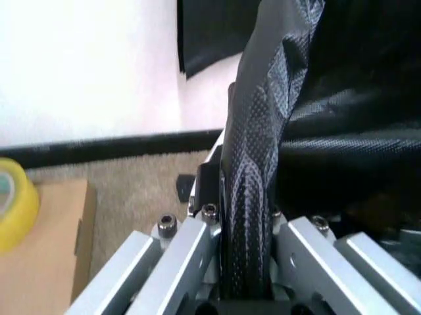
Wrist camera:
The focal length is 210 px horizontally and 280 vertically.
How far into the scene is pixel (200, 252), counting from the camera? 78 millimeters
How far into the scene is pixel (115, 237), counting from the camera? 423 millimeters
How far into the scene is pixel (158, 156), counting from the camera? 529 millimeters
